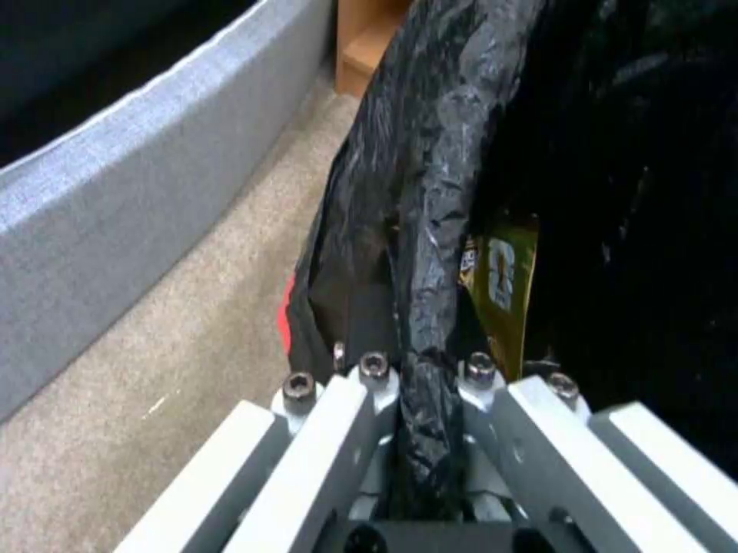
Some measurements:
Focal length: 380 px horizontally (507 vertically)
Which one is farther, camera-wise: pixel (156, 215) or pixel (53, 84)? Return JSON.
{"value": "pixel (156, 215)"}

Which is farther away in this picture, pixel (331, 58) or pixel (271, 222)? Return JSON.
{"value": "pixel (331, 58)"}

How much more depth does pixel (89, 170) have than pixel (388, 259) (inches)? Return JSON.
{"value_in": 9.4}

